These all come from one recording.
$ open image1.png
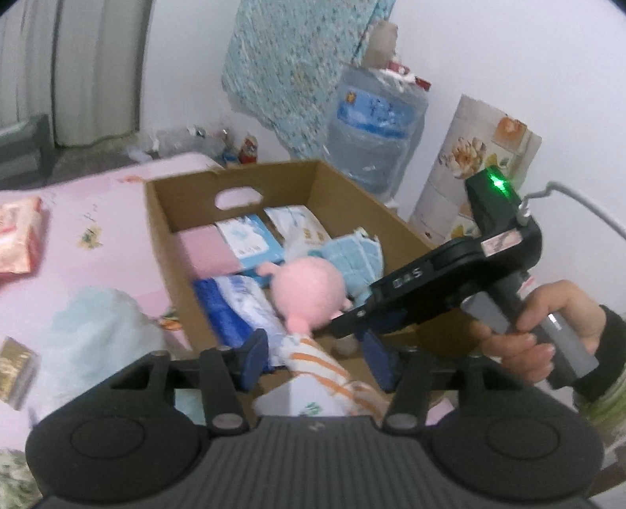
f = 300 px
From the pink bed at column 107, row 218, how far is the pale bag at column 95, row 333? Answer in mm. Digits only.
346
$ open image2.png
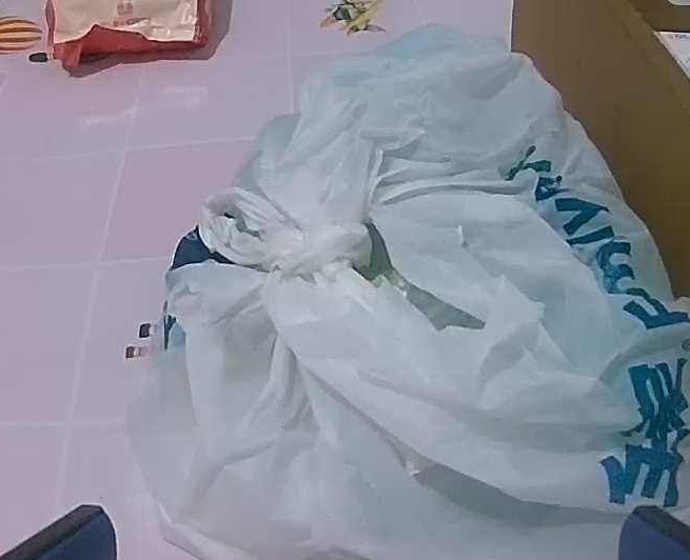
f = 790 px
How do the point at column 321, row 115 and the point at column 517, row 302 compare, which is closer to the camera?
point at column 517, row 302
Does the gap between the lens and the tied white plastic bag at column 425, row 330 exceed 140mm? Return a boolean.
true
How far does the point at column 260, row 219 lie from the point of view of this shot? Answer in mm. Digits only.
277
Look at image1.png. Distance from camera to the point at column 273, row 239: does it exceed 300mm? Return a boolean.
true
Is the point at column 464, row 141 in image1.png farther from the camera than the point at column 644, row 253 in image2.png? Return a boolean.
true
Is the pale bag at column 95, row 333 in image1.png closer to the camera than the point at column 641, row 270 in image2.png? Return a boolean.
true
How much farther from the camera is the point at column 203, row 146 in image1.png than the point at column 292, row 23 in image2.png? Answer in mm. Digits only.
1114
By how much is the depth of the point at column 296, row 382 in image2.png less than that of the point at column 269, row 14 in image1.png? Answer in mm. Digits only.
971
